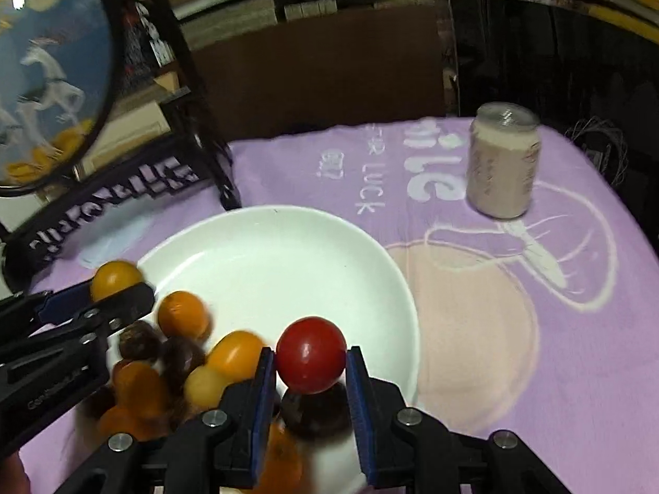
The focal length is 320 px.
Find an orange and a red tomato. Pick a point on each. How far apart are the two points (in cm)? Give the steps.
Orange: pixel (234, 355), depth: about 17.6 cm
Red tomato: pixel (313, 345), depth: about 11.9 cm
Offset in the image plane: about 4.9 cm
Depth offset = 17.6 - 11.9 = 5.7 cm
Distance = sqrt(offset in the image plane^2 + depth offset^2) = sqrt(4.9^2 + 5.7^2) = 7.5 cm
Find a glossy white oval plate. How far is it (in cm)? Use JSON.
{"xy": [263, 268], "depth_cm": 26.1}
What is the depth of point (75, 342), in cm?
9.3
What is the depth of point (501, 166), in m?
0.214
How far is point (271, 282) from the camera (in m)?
0.252
